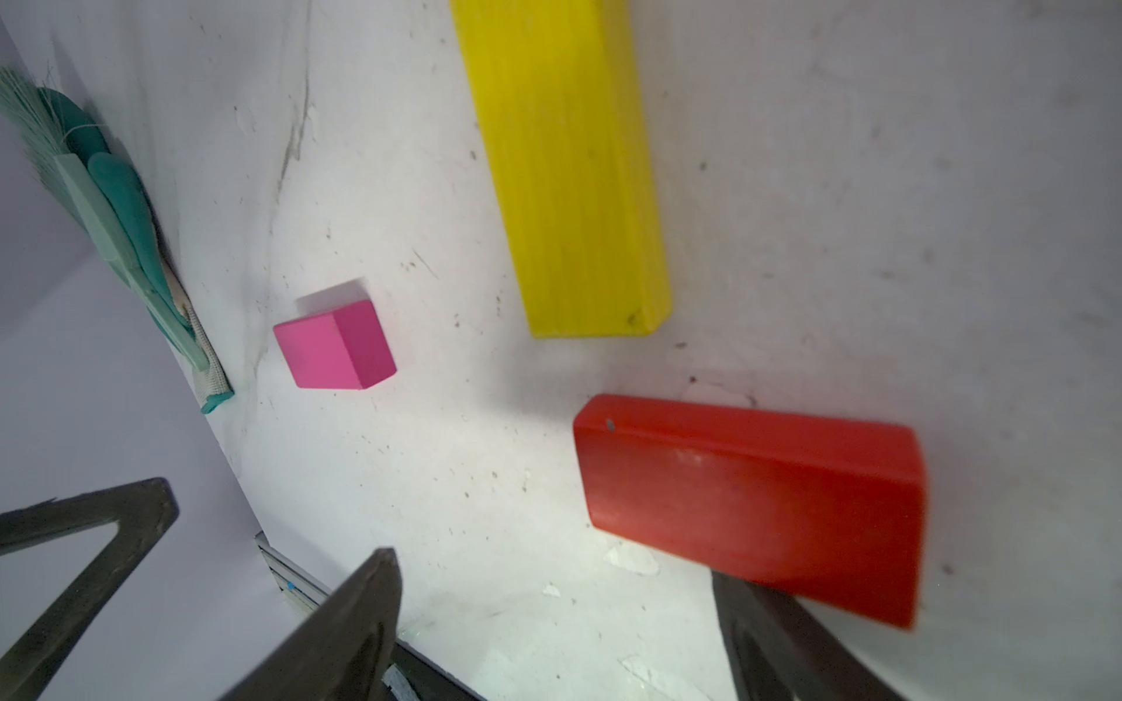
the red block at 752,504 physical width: 1.3 inches
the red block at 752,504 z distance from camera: 2.8 inches
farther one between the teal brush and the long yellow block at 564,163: the teal brush
